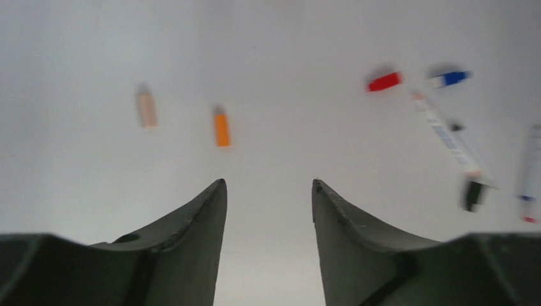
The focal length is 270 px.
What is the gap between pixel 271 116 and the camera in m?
0.28

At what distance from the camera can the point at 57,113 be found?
9.97 inches

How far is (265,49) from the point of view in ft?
0.90

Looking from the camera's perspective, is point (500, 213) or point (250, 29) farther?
point (500, 213)

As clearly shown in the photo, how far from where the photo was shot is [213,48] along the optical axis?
267mm

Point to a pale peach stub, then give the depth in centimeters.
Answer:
(146, 107), 25.8 centimeters

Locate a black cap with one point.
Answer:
[472,193]

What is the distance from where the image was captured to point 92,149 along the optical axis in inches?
10.16

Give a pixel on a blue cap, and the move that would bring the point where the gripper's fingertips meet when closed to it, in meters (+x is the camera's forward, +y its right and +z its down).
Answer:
(450, 79), offset (0.136, 0.189, -0.096)

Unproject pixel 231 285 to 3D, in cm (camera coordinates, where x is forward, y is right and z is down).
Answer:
(27.8, -4.1, 13.4)

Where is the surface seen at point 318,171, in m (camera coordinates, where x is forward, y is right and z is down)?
(0.283, 0.048, 0.018)

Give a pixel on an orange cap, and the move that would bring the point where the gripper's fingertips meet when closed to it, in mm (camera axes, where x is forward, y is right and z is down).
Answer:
(221, 127), offset (116, -48, -43)

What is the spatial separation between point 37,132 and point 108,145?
2.50 inches

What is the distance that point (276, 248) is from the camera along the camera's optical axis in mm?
282

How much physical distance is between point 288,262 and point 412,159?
0.17m

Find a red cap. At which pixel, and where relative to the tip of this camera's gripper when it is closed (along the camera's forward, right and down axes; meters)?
[385,81], offset (0.127, 0.116, -0.091)

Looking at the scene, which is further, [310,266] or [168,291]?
[310,266]

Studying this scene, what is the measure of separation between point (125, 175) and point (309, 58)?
214 millimetres

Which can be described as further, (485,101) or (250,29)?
(485,101)

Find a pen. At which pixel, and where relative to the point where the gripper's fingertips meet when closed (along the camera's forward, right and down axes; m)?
[446, 134], offset (0.143, 0.190, -0.039)

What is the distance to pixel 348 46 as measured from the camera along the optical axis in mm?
282

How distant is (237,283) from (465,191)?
0.27 m

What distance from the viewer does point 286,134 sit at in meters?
0.28
